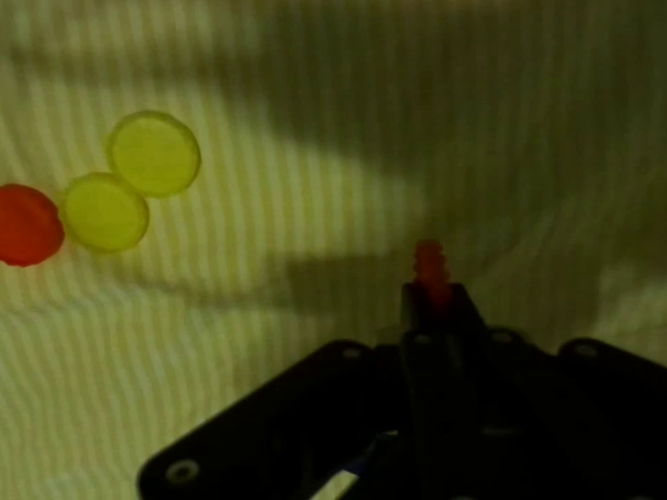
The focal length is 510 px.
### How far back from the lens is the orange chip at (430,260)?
17.1 cm

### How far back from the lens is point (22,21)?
18.0 cm

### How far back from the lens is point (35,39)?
18.1 cm

